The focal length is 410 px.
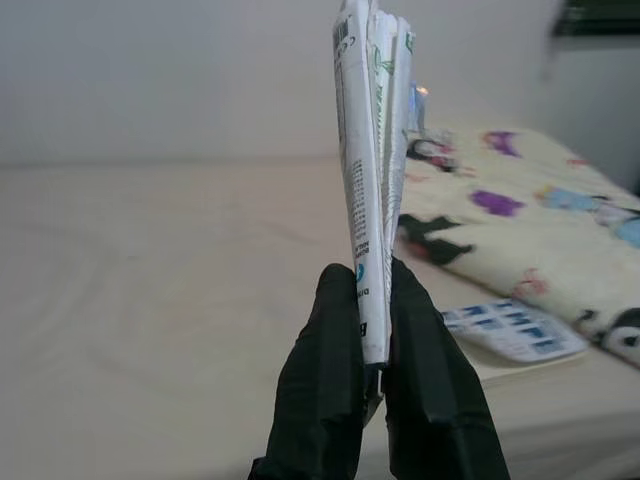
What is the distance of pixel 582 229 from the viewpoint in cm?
77.3

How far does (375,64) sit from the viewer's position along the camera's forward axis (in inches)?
4.65

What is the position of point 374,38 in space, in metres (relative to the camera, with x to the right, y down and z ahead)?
(0.015, -0.059, 0.120)

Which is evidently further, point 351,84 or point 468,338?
point 468,338

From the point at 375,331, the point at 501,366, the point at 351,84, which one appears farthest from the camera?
the point at 501,366

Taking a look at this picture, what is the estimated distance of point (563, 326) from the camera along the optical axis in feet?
2.157

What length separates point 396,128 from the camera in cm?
11.2

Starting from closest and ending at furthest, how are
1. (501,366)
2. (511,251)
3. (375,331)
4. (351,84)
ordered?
(375,331) < (351,84) < (501,366) < (511,251)

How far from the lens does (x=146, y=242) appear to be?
866 mm

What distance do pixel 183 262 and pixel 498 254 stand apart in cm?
60.1

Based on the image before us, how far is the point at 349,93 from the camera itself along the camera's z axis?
11.4 cm

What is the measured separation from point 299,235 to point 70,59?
0.712 meters

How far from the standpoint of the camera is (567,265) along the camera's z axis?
69.3cm

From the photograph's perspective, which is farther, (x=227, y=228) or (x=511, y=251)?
(x=227, y=228)

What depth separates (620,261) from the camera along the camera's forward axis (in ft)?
2.313

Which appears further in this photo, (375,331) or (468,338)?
(468,338)

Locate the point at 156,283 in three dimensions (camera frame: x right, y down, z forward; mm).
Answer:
(-319, 84, 773)

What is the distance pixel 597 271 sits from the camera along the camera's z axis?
685 millimetres

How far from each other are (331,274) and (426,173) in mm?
992

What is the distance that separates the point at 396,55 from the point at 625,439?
704 millimetres

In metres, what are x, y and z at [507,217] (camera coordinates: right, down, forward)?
(0.400, -0.048, 0.887)

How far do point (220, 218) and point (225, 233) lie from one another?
0.058 m

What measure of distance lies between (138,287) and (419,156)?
77.5cm
